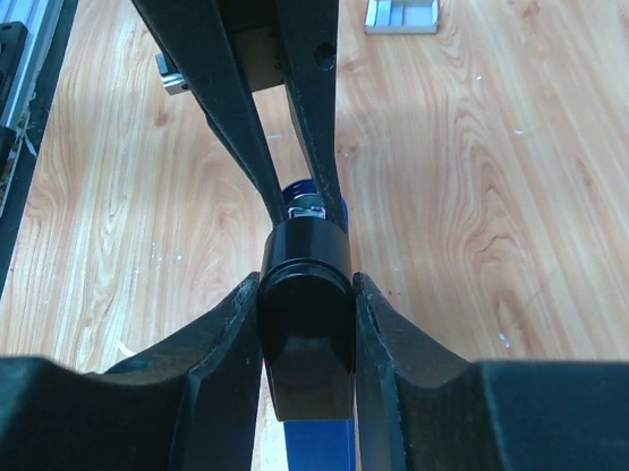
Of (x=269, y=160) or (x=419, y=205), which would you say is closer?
(x=269, y=160)

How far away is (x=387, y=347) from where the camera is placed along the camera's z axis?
8.6 centimetres

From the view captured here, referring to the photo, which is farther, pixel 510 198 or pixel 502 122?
pixel 502 122

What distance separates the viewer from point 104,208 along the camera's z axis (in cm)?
36.2

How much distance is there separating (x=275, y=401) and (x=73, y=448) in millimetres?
107

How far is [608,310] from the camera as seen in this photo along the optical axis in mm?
268

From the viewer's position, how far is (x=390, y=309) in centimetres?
10.9

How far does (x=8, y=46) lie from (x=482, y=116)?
0.48m

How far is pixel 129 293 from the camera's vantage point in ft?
1.06

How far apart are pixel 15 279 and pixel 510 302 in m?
0.36

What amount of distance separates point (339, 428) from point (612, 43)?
1.308 ft

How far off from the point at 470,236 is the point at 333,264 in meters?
0.21

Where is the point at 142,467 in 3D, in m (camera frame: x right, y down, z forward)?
(-0.017, 0.023, 0.045)

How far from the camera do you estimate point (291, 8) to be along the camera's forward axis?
5.25 inches

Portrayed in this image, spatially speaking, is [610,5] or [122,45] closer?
[610,5]

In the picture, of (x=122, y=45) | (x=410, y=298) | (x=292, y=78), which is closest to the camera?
(x=292, y=78)

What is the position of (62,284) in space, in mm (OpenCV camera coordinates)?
(-188, 37, 335)

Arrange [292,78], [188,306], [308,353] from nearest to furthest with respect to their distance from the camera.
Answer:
[308,353] → [292,78] → [188,306]

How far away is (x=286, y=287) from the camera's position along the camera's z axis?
116 millimetres

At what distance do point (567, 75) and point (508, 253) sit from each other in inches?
6.93

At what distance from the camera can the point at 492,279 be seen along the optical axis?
0.947 ft

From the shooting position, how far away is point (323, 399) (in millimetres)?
135

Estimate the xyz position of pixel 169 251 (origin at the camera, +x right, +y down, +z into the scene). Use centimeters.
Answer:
(-10.9, 1.2, 33.5)
